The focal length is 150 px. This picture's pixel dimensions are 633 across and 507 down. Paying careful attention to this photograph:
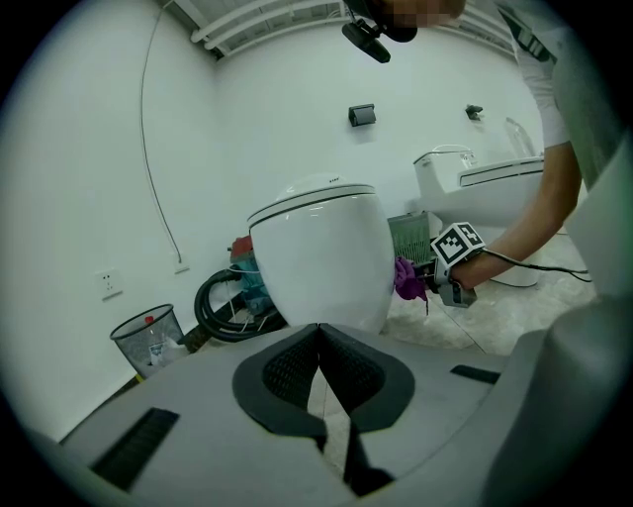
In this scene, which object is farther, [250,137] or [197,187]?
[250,137]

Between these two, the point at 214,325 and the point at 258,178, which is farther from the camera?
the point at 258,178

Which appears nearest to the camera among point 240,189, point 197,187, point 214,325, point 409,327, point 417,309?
point 409,327

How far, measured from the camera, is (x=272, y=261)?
0.942 ft

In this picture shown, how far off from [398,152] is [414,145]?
0.16 meters

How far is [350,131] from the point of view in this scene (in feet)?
2.92

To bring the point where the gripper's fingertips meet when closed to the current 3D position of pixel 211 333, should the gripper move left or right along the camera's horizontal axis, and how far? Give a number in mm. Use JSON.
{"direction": "left", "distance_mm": 438}

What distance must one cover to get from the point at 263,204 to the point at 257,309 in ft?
2.49

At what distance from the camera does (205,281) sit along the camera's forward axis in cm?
66.7

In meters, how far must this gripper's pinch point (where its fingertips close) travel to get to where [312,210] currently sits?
0.18

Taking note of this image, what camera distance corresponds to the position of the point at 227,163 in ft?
3.37

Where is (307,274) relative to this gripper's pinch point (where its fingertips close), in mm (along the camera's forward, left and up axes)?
(154, 24, 12)

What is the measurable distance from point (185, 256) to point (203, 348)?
0.46m

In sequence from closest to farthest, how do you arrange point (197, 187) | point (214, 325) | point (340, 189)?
point (340, 189)
point (214, 325)
point (197, 187)

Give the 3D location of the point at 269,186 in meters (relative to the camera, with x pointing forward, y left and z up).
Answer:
(1.038, 0.347, 0.488)

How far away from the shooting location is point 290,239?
0.26 m

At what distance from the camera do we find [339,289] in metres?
0.26

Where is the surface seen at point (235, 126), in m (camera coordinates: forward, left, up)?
(0.951, 0.679, 1.068)

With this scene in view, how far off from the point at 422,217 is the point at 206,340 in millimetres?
1269

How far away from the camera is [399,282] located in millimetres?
369

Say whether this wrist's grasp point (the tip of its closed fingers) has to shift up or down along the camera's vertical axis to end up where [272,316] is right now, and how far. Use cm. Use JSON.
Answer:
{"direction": "down", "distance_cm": 24.5}

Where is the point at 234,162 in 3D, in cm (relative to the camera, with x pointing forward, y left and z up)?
(102.1, 65.9, 72.5)

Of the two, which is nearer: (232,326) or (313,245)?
(313,245)

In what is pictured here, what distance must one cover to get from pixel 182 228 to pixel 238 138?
894 millimetres

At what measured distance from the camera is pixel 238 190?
1.07 m

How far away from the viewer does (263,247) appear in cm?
29.0

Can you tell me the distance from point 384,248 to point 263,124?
1319 mm
